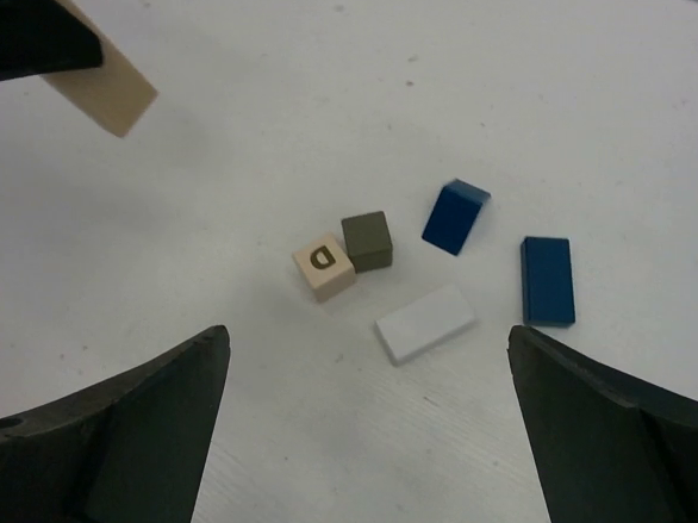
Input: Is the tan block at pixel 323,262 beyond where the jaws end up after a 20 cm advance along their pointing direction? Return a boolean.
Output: False
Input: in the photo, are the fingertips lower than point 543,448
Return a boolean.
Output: False.
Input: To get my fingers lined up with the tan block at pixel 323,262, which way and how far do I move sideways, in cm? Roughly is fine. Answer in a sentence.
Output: The arm's lateral step to align the jaws with the tan block at pixel 323,262 is 3 cm to the left.
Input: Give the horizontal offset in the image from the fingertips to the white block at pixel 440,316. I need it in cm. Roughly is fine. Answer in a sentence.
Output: I need to move sideways to line up with the white block at pixel 440,316, and the move is 4 cm to the right.
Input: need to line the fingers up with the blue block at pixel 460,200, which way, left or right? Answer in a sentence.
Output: To reach the blue block at pixel 460,200, the hand has to go right.
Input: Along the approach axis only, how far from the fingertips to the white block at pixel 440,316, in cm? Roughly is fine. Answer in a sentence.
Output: Along the tool axis, the white block at pixel 440,316 sits beyond the tool tip by 9 cm.
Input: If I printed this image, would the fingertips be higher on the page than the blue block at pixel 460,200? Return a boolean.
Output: False.
